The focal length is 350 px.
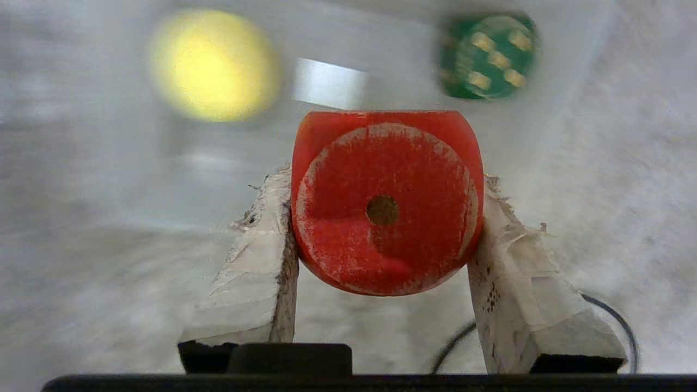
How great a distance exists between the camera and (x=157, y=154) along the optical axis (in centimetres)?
27.7

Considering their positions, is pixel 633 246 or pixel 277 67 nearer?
pixel 277 67

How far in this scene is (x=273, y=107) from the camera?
266 millimetres

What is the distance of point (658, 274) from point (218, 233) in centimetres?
43.6

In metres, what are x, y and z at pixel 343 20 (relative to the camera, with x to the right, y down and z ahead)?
(-0.004, -0.123, 0.244)

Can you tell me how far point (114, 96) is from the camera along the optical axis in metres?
0.26

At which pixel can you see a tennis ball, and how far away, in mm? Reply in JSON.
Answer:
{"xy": [215, 64], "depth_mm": 202}

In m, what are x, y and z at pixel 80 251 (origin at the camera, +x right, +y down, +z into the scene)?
(-0.239, 0.047, 0.309)

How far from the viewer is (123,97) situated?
0.850ft

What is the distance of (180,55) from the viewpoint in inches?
8.05

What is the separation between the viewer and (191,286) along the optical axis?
1.084 feet

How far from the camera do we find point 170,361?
0.37 metres

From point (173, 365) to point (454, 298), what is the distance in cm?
30.1

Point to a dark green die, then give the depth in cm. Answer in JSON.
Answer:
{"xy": [485, 56], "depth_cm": 20.9}

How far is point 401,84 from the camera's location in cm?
26.5

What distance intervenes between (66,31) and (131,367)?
1.055ft

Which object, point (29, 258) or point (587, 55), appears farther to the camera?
point (29, 258)

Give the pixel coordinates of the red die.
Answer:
(384, 201)

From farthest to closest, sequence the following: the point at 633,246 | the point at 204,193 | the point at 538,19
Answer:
the point at 633,246 → the point at 204,193 → the point at 538,19
